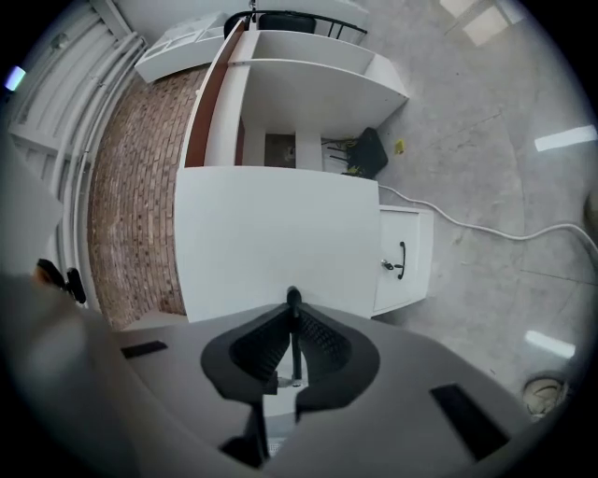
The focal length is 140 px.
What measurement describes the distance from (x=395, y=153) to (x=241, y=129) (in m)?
0.755

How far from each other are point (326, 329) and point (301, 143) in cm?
86.8

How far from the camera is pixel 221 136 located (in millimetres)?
284

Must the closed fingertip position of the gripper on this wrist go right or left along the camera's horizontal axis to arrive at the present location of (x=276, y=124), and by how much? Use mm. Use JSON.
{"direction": "left", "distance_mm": 98}

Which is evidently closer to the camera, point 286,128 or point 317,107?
point 317,107

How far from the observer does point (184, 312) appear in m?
0.786

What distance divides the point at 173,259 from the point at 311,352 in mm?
1067

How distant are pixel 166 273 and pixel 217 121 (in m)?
0.993

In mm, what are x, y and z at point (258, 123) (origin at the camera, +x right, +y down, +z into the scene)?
(-197, -600, 614)

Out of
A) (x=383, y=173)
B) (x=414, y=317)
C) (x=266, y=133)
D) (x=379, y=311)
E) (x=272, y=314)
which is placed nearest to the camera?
(x=272, y=314)

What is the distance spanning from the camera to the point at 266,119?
0.590m

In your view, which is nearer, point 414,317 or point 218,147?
point 218,147

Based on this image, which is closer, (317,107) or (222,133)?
(222,133)

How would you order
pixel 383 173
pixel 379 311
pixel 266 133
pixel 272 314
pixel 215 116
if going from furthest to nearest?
pixel 266 133, pixel 383 173, pixel 379 311, pixel 215 116, pixel 272 314

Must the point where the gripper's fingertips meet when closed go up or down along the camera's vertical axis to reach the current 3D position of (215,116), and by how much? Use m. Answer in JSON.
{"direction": "up", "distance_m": 0.376}

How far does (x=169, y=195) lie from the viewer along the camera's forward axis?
0.737 metres

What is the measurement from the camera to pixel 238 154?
23.28 inches

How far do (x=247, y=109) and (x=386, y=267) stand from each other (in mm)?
835

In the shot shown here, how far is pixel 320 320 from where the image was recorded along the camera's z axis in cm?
7.9

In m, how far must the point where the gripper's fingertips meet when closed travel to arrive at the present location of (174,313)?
1.211

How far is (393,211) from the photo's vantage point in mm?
360

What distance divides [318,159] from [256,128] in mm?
384

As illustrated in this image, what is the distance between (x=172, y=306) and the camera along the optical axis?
0.770m

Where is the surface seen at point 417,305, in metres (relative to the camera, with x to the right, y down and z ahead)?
(0.488, 0.274, 0.435)

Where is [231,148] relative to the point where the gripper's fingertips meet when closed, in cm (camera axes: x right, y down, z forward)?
(-14.8, -26.6, 18.4)

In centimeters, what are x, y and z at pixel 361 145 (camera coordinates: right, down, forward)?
(38.8, -55.2, 71.3)

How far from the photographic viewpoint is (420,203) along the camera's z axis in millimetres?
438
